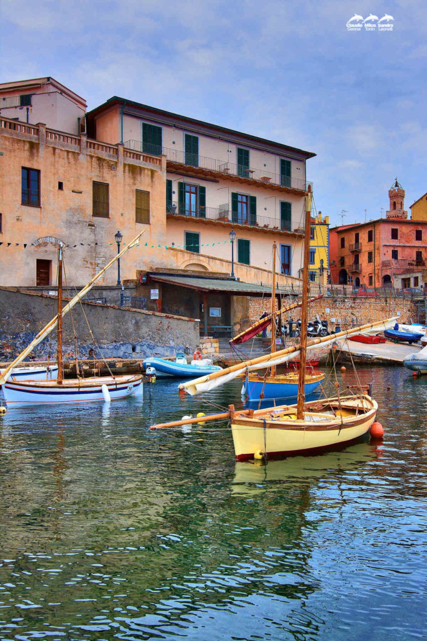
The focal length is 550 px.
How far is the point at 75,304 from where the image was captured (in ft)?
97.6

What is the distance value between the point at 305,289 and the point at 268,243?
33.8 m

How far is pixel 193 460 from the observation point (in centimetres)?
1312

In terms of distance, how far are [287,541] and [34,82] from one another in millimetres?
38067

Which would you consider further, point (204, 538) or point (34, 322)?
point (34, 322)

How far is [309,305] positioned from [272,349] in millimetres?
20945

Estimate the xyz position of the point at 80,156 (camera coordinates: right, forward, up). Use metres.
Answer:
(-8.45, 35.19, 10.38)

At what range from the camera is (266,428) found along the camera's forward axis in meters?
12.6

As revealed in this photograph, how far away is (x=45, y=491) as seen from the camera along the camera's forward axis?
10719 mm

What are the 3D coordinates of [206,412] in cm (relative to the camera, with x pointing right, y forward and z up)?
(-24, 1948, -324)

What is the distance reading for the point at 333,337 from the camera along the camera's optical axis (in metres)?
15.3

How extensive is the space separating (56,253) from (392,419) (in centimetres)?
2342

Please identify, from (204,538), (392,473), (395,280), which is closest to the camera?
(204,538)

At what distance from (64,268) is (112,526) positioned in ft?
80.8

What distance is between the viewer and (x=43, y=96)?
3756 centimetres

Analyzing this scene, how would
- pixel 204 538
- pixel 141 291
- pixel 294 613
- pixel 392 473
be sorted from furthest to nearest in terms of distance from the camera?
1. pixel 141 291
2. pixel 392 473
3. pixel 204 538
4. pixel 294 613

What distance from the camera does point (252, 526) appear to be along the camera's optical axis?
8984 mm

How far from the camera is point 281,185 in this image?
47.5 m

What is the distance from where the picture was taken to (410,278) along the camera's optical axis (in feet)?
202

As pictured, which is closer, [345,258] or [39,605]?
[39,605]

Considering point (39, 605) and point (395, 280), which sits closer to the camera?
point (39, 605)

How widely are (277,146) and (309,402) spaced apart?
3638 centimetres

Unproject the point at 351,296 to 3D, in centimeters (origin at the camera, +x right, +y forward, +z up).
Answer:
(1160, 4656, 202)
